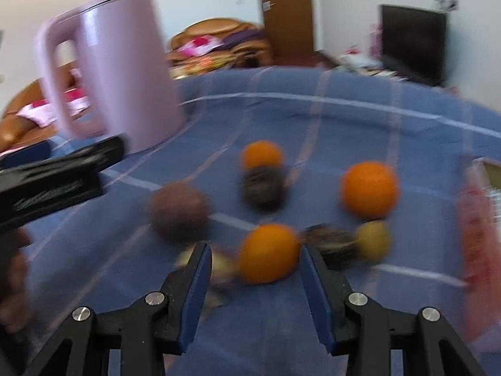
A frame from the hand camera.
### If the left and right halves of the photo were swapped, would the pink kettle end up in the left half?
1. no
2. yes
1

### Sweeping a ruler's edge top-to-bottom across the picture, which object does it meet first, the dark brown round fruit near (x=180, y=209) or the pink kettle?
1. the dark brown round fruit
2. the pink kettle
2

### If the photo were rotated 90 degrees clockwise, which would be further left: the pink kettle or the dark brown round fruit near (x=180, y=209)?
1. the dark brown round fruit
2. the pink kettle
1

